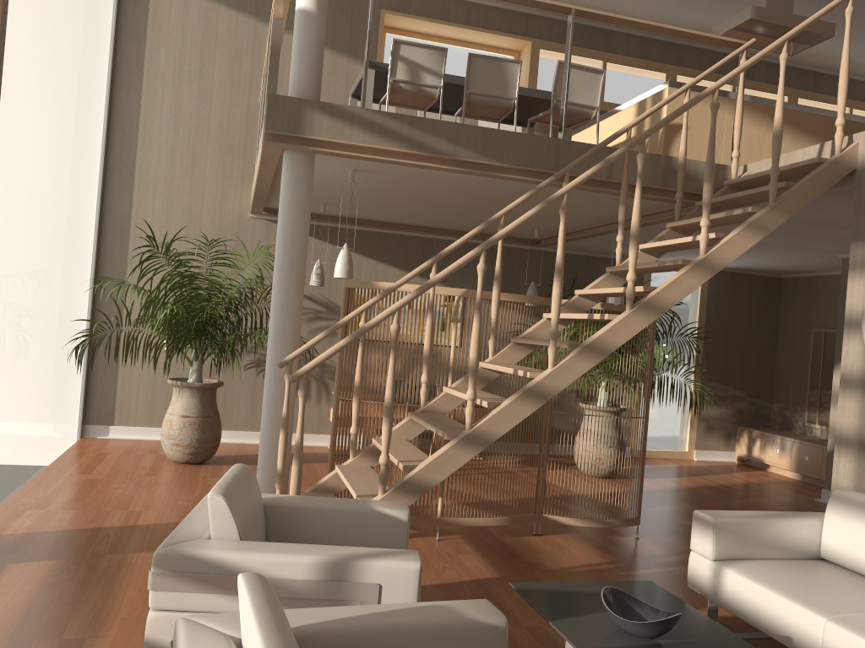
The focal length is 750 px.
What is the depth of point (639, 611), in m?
2.733
